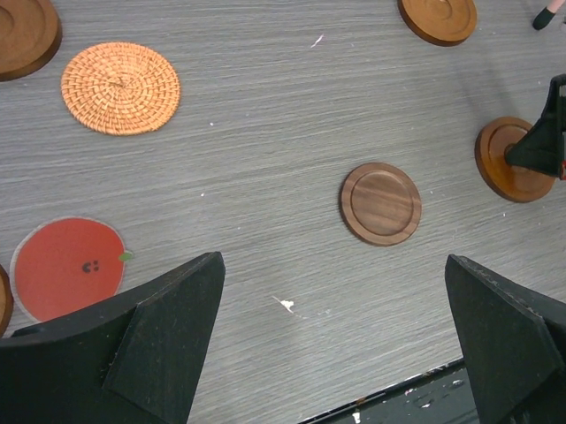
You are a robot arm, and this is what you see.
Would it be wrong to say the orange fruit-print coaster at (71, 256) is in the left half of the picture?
no

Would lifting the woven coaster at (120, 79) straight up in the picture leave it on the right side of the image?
no

